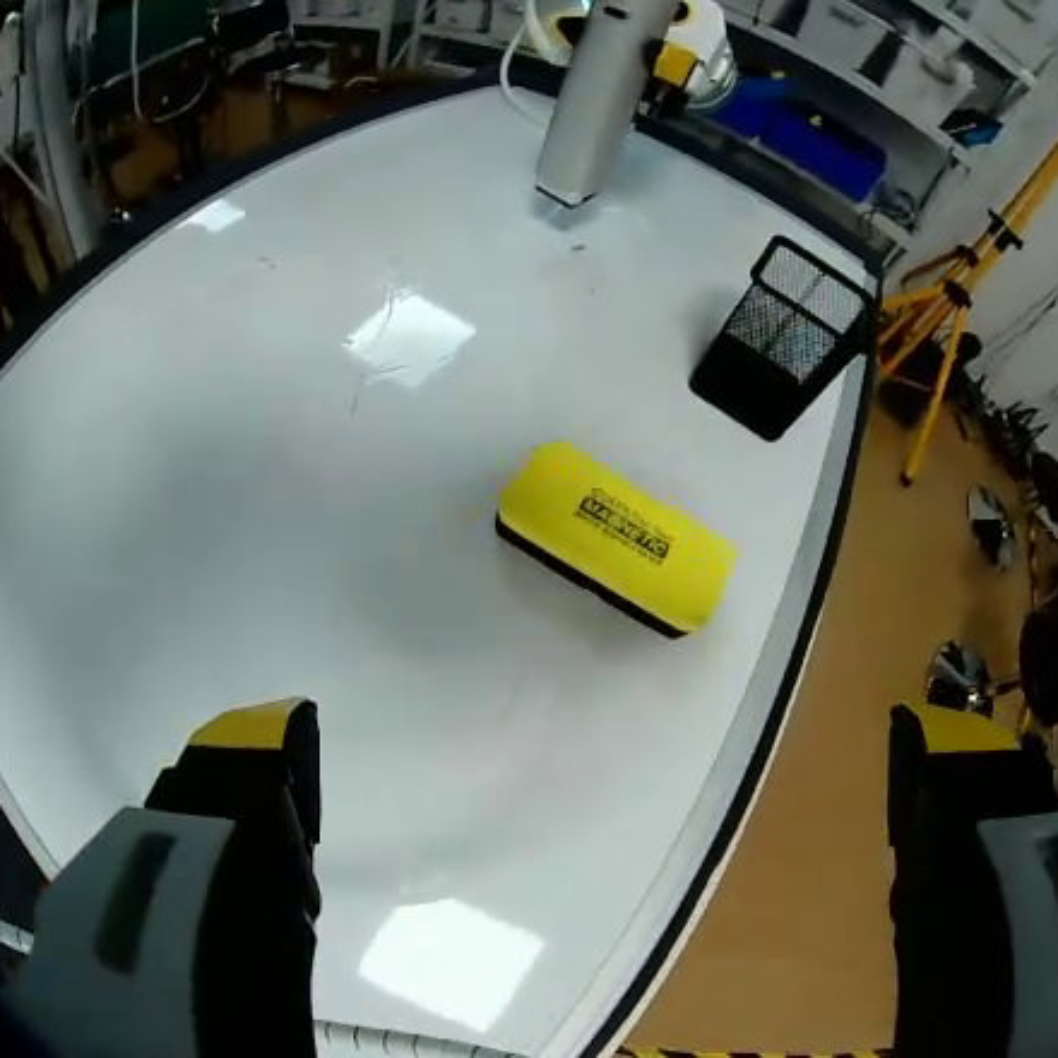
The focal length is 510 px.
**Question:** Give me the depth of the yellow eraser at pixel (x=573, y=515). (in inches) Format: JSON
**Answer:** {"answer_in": 8.9}

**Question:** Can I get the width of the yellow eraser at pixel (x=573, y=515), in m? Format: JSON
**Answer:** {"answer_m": 0.051}

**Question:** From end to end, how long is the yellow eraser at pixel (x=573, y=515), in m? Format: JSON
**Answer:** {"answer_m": 0.108}

